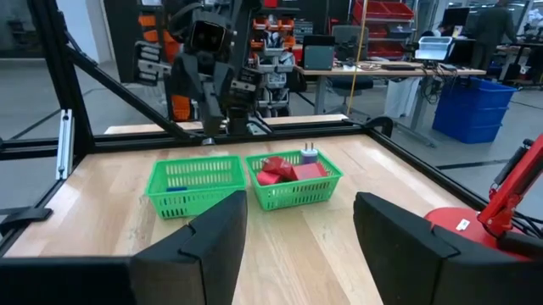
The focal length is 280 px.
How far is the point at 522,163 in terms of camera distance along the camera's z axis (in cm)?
32.9

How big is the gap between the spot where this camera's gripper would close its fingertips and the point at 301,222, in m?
0.342

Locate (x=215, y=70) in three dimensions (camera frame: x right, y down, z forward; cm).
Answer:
(-7.8, -11.5, 37.7)

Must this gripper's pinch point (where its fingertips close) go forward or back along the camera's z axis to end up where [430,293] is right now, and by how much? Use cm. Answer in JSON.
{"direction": "back", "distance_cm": 4.8}

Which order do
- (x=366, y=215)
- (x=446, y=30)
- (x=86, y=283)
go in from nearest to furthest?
(x=86, y=283)
(x=366, y=215)
(x=446, y=30)

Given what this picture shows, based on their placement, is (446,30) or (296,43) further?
(446,30)

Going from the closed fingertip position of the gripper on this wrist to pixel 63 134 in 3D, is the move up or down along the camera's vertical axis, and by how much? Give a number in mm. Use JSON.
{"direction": "up", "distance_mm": 59}

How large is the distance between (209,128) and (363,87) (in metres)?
2.950

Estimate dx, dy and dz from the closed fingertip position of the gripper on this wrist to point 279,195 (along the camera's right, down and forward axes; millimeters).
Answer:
(0, 49, 339)

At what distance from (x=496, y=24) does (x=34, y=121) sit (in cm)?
622.0

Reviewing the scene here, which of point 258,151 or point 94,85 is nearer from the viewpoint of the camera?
point 258,151

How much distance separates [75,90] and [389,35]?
5.076 meters

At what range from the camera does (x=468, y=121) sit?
282.0 cm

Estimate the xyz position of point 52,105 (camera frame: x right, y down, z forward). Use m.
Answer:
(-2.647, -0.585, 3.254)

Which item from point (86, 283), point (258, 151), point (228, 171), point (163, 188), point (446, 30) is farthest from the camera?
point (446, 30)

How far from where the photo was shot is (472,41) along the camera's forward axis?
4267 mm

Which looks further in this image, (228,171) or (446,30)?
(446,30)

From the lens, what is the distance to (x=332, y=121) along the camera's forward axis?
834 mm

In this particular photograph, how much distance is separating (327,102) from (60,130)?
3206 millimetres

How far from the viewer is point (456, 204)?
1.606 ft

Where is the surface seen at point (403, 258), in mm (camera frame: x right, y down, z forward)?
(34, 27, 71)

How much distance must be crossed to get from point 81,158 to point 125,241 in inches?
12.98

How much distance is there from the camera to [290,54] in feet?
7.266

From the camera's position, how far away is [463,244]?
0.204 feet

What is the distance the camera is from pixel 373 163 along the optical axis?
62.7cm

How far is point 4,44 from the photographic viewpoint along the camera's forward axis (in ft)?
14.541

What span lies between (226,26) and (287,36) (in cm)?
196.5
